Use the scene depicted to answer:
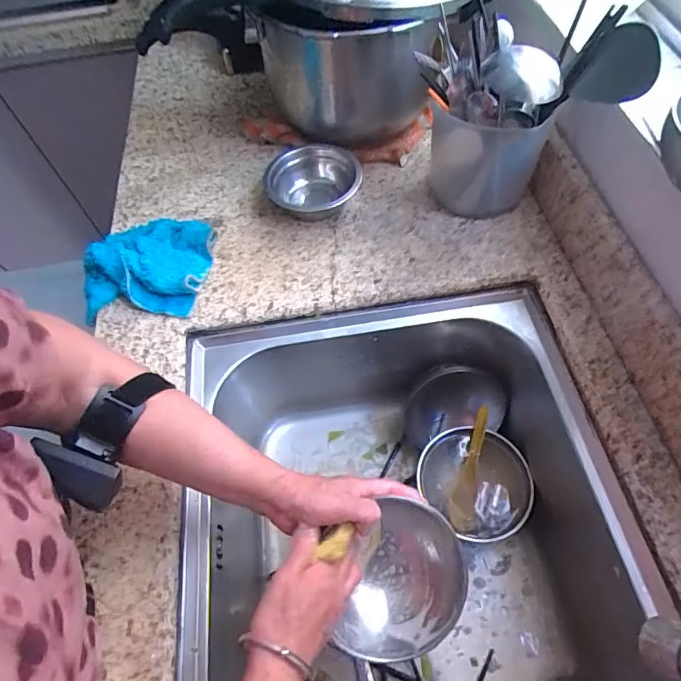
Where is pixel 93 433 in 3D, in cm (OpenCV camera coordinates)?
(-19.1, 7.2, 35.3)

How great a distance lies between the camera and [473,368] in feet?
2.076

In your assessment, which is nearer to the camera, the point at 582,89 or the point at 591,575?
the point at 582,89

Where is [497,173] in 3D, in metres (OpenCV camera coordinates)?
(0.189, -0.200, 0.549)

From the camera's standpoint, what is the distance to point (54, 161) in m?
1.295

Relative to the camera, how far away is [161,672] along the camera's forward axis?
379 millimetres

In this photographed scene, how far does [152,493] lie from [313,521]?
0.573ft

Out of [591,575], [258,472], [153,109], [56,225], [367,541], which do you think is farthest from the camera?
[56,225]

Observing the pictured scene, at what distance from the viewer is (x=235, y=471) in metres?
0.380

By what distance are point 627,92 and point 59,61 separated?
1201mm

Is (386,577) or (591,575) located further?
(591,575)

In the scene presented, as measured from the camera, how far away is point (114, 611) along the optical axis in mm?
403

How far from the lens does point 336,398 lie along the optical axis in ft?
2.273

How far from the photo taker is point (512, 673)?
0.535 metres

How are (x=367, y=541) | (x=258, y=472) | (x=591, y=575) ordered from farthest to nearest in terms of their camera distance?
(x=591, y=575)
(x=367, y=541)
(x=258, y=472)

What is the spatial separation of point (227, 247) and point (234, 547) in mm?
403

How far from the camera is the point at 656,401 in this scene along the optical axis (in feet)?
1.445

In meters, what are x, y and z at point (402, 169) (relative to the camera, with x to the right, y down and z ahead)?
(0.092, -0.255, 0.682)

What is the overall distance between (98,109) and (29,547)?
1.244 metres

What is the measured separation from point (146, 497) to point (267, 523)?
0.679ft

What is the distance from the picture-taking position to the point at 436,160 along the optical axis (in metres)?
0.593

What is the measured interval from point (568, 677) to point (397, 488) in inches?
12.68

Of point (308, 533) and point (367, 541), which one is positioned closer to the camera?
point (308, 533)
